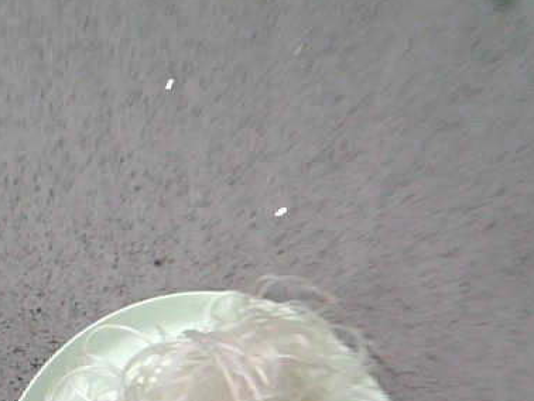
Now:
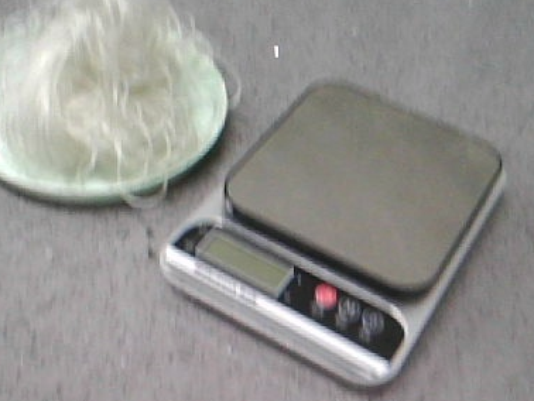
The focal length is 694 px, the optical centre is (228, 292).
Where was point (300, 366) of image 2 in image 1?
out of view
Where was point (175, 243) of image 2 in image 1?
out of view
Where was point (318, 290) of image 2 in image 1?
out of view
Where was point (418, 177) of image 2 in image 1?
out of view
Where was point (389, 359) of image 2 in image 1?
out of view
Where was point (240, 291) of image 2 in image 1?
out of view
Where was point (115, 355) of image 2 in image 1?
out of view
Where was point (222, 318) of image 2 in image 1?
out of view
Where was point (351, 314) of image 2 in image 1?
out of view
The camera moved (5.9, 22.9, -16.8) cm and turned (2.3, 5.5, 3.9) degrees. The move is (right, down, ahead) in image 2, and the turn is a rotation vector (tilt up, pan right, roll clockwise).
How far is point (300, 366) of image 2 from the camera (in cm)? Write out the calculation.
In image 1: out of view, so can't triangulate
Depth by eye ≈ 38.4 cm
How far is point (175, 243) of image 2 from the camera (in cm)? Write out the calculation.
In image 1: out of view, so can't triangulate
Depth by eye ≈ 39.9 cm
